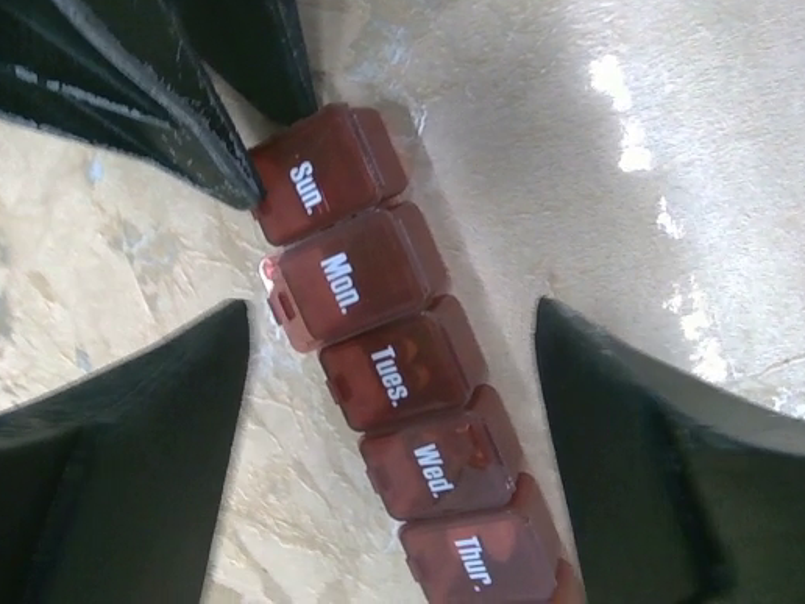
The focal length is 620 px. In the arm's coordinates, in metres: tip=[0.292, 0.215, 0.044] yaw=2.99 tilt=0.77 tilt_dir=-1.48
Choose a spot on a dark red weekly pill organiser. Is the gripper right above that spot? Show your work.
Dark red weekly pill organiser: pixel (359, 295)
Going straight down, the gripper lands at: (399, 305)
Gap right in the picture: about -0.010 m
Gap up in the picture: about 0.003 m
Picture right, in the arm's axes = (cos(yaw), sin(yaw)) = (cos(2.99), sin(2.99)) = (-0.989, 0.151)
Picture up, in the arm's axes = (-sin(yaw), cos(yaw)) = (-0.151, -0.989)
Move = gap right * picture right + gap up * picture up = -0.010 * (-0.989, 0.151) + 0.003 * (-0.151, -0.989) = (0.009, -0.004) m
Goal = tip + move = (0.292, 0.215) + (0.009, -0.004) = (0.301, 0.211) m
Length of the move = sqrt(0.009^2 + (-0.004)^2) = 0.010 m
Lined up (within 0.02 m)? 0.010 < 0.02, so yes
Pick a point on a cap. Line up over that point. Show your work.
Cap: pixel (328, 167)
Going straight down, the gripper lands at: (399, 305)
Gap right in the picture: about -0.018 m
Gap up in the picture: about 0.035 m
Picture right, in the arm's axes = (cos(yaw), sin(yaw)) = (cos(2.99), sin(2.99)) = (-0.989, 0.151)
Picture up, in the arm's axes = (-sin(yaw), cos(yaw)) = (-0.151, -0.989)
Move = gap right * picture right + gap up * picture up = -0.018 * (-0.989, 0.151) + 0.035 * (-0.151, -0.989) = (0.013, -0.037) m
Goal = tip + move = (0.292, 0.215) + (0.013, -0.037) = (0.305, 0.178) m
Length of the move = sqrt(0.013^2 + (-0.037)^2) = 0.039 m
Already lined up (within 0.02 m)? 0.039 >= 0.02, so no
